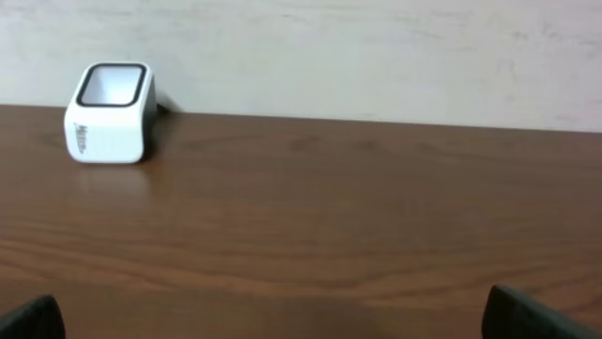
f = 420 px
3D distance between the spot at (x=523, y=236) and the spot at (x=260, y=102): 367 mm
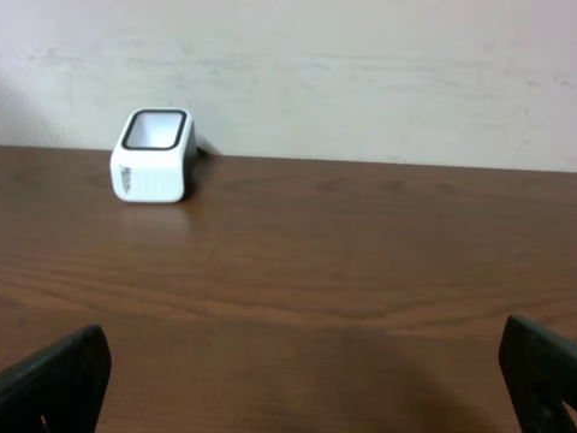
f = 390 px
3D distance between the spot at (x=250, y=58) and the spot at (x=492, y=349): 459 mm
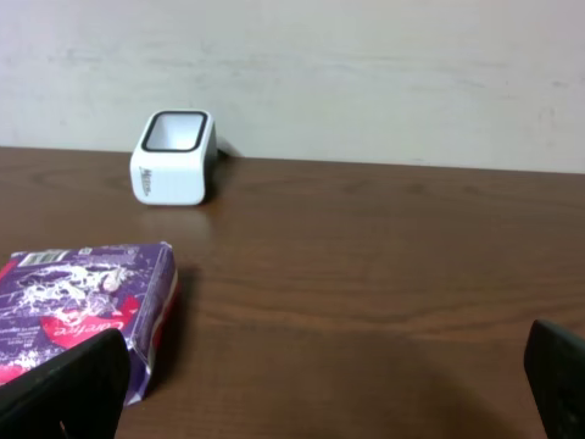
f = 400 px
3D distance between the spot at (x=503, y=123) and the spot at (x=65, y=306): 561 mm
